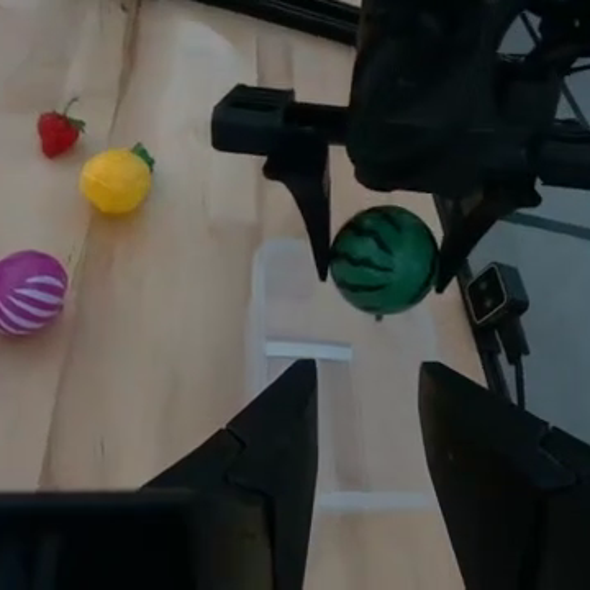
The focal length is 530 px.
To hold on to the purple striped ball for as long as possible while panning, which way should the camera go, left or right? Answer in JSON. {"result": "left"}
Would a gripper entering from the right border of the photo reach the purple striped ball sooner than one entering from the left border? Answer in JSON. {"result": "no"}
